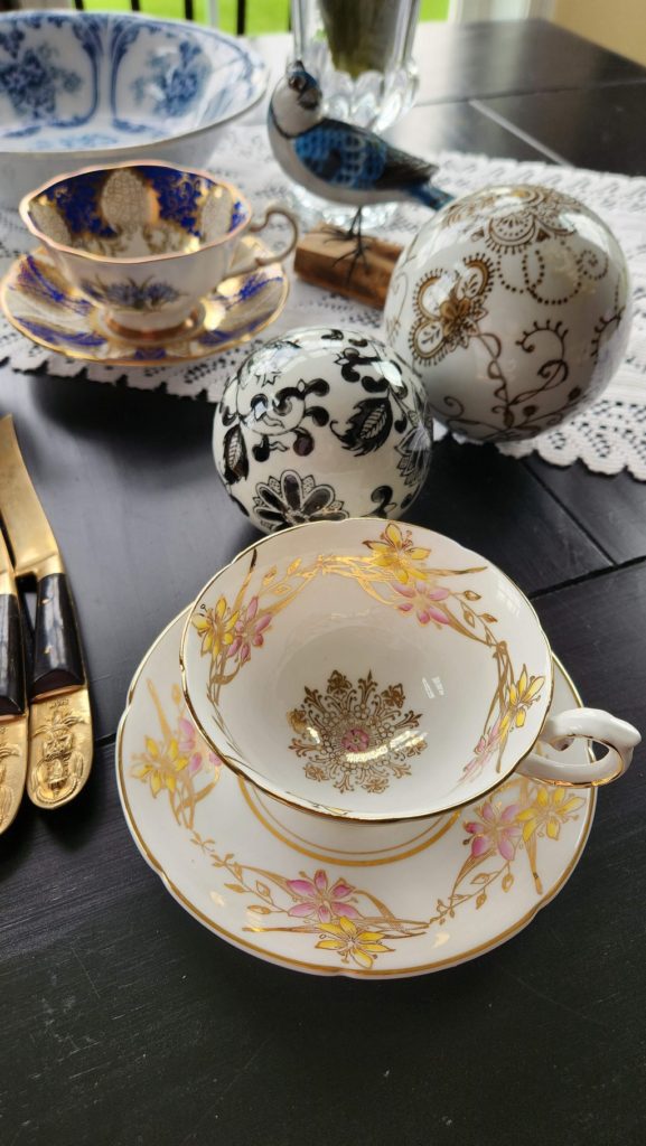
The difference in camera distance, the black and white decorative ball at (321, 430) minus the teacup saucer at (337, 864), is 5.0 centimetres.
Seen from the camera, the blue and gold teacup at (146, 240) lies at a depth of 53.1 centimetres.
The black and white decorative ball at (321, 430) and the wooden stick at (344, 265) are 19.2 centimetres apart.
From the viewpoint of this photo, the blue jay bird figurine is 51.3 centimetres away.
